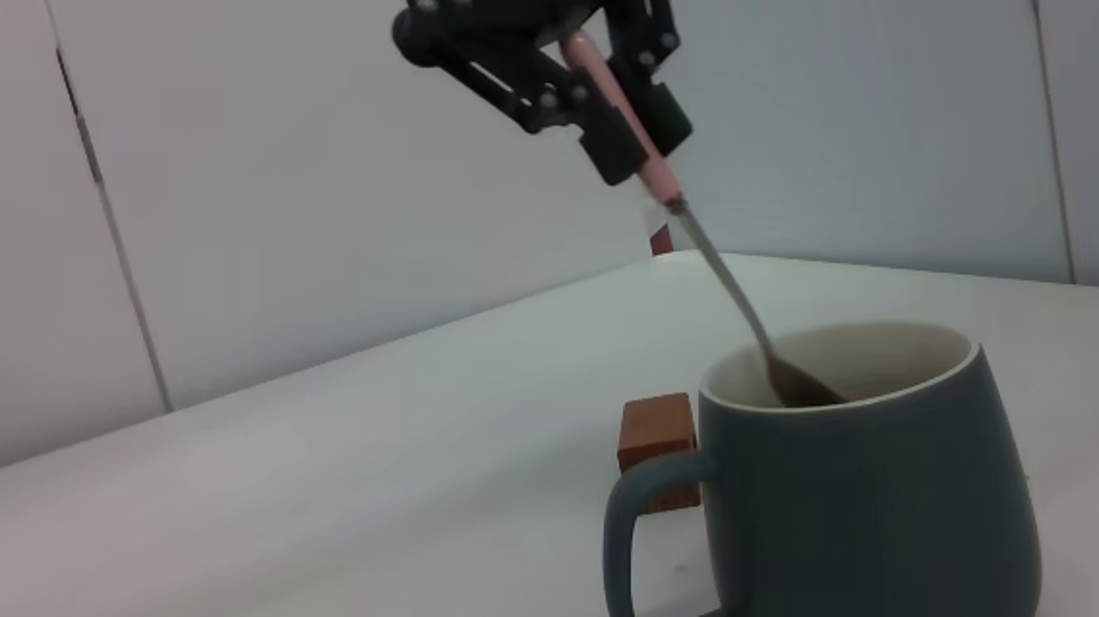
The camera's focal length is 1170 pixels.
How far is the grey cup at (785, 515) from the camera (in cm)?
32.1
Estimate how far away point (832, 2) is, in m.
0.773
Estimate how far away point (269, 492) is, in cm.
61.1
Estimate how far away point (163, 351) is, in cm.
83.2
